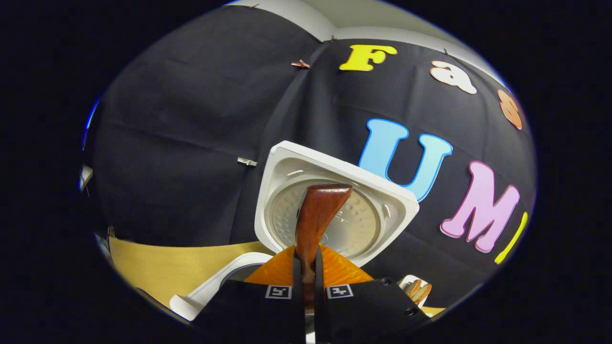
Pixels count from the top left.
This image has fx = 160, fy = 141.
Say how far the point at (x=227, y=196) is from the point at (x=313, y=126). Measure in inches. Roughly is fine. Answer in JSON. -> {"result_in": 25}
Where along the depth axis is the point at (x=369, y=117), counting from the camera, in inches? Roughly is fine. Answer in JSON. -> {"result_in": 23}
Check: the point at (x=413, y=161) nearer than 8 inches to camera? Answer in JSON. -> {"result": false}
How much distance separates the camera from the point at (x=313, y=126), in inches? Roughly is fine. Answer in JSON. -> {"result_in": 28}
